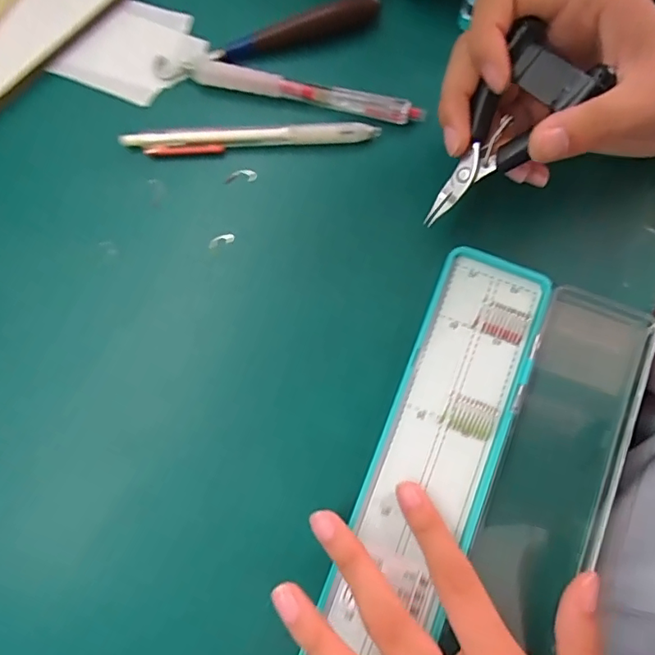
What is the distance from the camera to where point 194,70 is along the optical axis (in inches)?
11.78

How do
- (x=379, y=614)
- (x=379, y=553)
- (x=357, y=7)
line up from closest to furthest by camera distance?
(x=379, y=614) → (x=379, y=553) → (x=357, y=7)

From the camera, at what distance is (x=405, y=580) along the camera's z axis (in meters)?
0.243

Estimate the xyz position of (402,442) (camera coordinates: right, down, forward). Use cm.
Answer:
(3.7, 5.7, 25.8)

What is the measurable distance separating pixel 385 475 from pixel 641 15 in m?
0.237

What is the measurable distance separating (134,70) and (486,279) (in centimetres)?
23.8

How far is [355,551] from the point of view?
22.6cm

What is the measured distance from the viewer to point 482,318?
0.272m

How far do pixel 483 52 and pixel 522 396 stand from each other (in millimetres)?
160

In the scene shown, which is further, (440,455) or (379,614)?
(440,455)

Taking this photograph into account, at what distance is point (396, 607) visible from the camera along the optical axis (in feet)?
0.700

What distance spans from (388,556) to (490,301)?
0.138 m

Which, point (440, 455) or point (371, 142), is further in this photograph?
point (371, 142)

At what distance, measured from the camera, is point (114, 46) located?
31.0 centimetres

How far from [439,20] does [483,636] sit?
0.325 m

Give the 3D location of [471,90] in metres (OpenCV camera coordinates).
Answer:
(0.069, -0.113, 0.246)

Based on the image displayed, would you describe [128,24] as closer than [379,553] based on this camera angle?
No

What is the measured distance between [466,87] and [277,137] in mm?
106

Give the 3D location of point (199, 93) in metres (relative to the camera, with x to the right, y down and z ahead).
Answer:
(-0.076, -0.139, 0.308)

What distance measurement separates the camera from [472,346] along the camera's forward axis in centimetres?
26.8

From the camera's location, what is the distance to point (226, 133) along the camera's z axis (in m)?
0.294

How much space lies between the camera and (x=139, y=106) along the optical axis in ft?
0.995

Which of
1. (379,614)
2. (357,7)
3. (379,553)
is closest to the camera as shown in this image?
(379,614)
